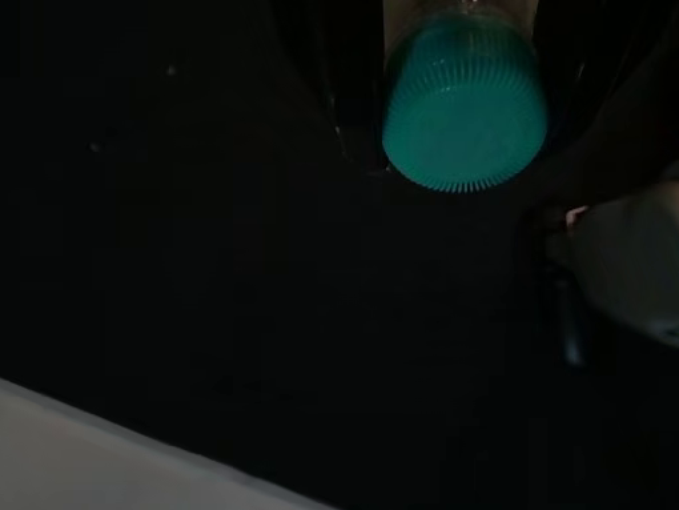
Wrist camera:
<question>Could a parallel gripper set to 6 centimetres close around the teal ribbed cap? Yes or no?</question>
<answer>Yes</answer>
